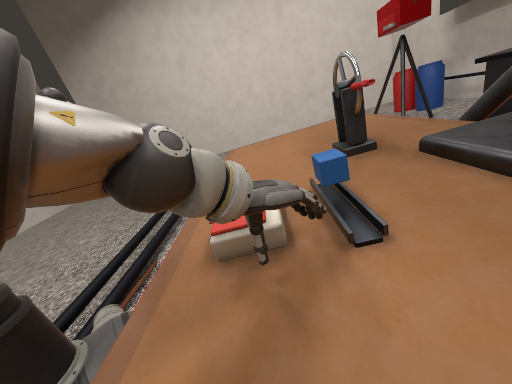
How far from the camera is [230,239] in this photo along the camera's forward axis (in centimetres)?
34.9

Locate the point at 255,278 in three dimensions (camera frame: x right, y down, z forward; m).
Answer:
(-0.001, 0.128, 0.309)

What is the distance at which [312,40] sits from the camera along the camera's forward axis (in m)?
5.592

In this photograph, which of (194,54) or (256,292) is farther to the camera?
(194,54)

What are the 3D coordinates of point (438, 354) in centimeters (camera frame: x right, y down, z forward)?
(15.2, 13.5, 17.4)

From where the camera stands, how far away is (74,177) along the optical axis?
11.9 cm

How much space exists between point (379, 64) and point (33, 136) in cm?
757.7

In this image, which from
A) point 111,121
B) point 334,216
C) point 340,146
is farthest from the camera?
point 340,146

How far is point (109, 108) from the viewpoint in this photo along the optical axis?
6267 millimetres

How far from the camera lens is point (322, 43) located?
18.428 feet

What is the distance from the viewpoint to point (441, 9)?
12.172 ft

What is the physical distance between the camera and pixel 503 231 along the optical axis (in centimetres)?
26.0

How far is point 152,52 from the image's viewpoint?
571.3cm

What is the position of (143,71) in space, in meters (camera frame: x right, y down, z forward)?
(-3.179, -3.405, 5.889)

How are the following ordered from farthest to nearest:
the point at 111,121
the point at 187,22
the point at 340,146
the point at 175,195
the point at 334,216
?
the point at 187,22, the point at 340,146, the point at 334,216, the point at 175,195, the point at 111,121

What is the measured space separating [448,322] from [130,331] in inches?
14.73

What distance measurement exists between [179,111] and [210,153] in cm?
694.9

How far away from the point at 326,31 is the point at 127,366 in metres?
7.188

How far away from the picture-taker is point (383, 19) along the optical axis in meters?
3.081

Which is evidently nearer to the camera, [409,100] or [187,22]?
[409,100]

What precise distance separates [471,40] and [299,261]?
18.832ft

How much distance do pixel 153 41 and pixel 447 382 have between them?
7476mm

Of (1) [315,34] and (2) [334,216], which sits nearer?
(2) [334,216]
